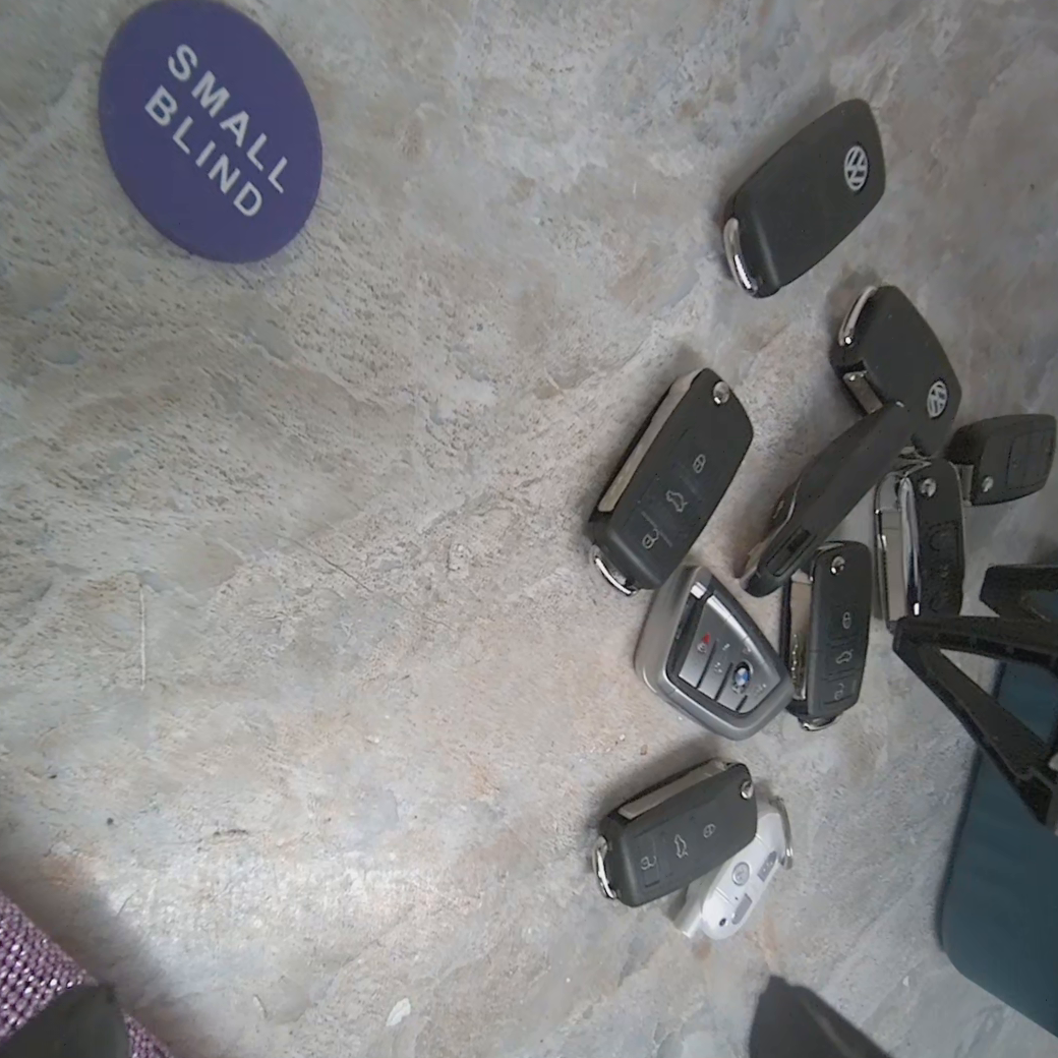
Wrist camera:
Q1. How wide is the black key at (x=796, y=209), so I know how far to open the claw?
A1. Around 3.5 cm across.

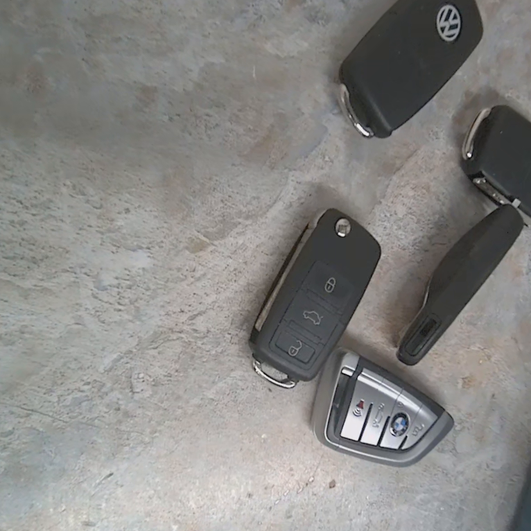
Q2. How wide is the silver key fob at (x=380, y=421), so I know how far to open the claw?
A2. Around 3.7 cm across.

